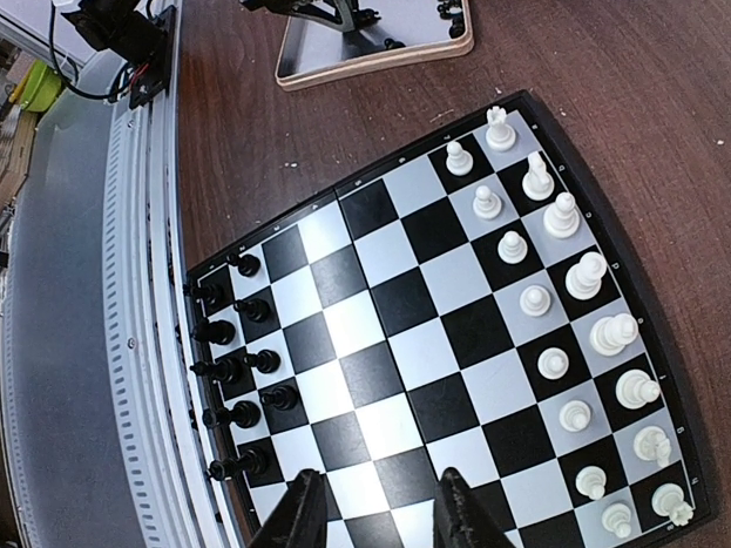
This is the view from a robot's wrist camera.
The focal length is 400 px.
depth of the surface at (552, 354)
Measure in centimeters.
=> 18.2 centimeters.
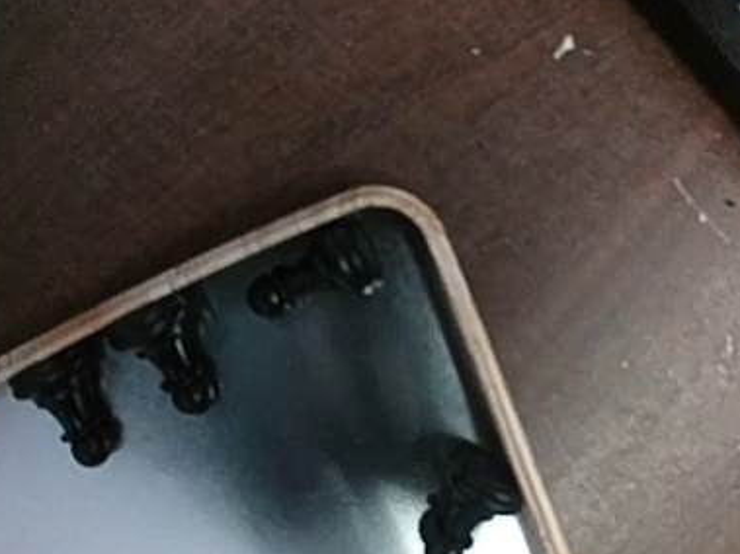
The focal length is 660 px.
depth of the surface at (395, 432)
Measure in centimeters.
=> 12.4 centimeters.
